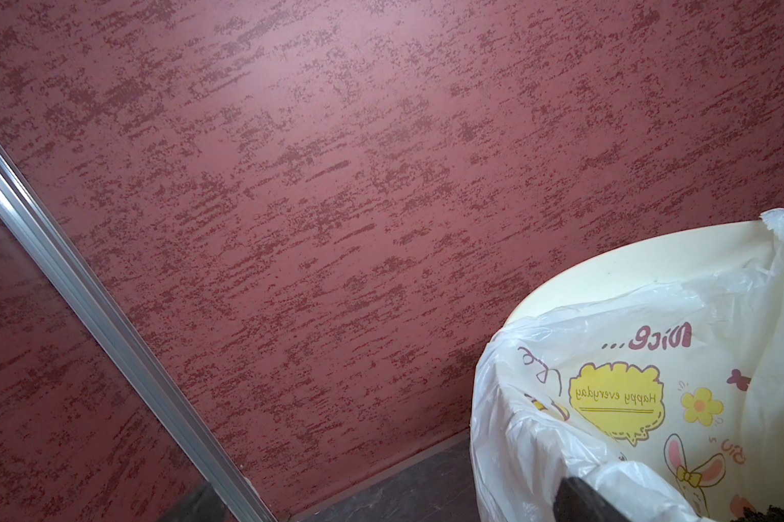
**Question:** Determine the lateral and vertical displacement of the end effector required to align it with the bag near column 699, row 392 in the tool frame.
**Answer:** 29.0 centimetres to the right, then 12.6 centimetres down

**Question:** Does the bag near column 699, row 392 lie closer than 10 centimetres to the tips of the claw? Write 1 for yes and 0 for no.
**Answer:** 0

